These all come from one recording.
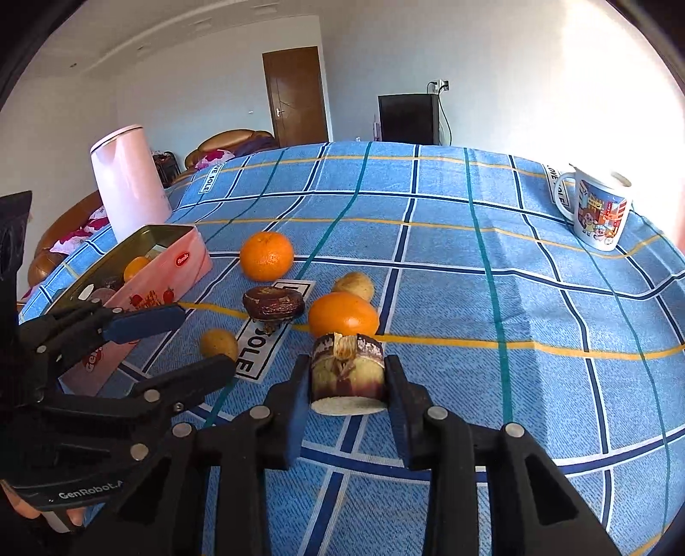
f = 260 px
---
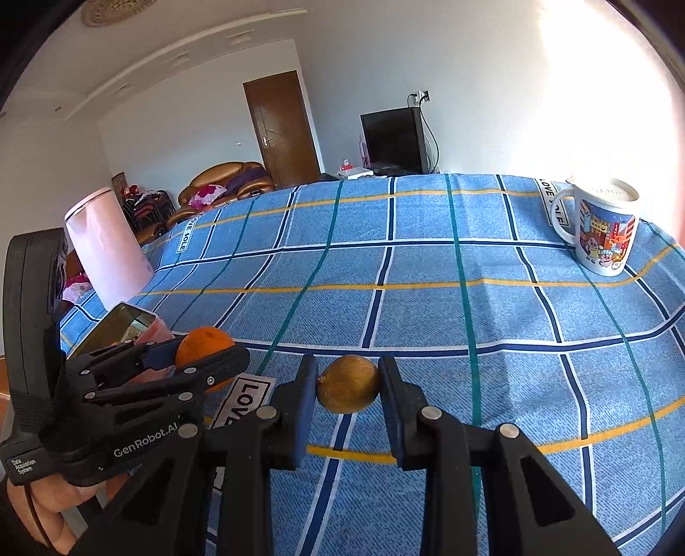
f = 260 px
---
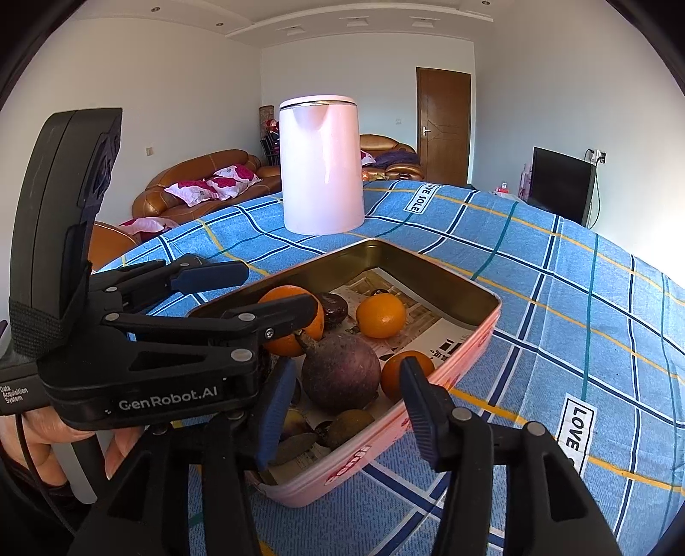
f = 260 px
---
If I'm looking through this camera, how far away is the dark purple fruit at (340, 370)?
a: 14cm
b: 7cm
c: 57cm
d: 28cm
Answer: a
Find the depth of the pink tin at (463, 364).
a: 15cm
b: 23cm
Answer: a
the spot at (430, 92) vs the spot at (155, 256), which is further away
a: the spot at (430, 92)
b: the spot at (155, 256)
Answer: a
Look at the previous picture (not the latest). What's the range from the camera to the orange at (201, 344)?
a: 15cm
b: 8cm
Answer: a
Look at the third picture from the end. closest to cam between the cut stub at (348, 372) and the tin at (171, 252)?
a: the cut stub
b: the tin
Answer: a
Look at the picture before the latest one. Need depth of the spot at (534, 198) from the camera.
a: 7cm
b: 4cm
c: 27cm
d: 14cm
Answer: c
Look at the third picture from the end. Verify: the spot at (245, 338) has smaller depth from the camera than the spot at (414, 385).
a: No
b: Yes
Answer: a
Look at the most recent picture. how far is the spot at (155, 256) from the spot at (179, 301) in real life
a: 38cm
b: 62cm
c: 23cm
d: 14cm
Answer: d
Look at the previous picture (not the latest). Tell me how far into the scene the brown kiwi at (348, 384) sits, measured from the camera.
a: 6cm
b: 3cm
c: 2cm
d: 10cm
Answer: d
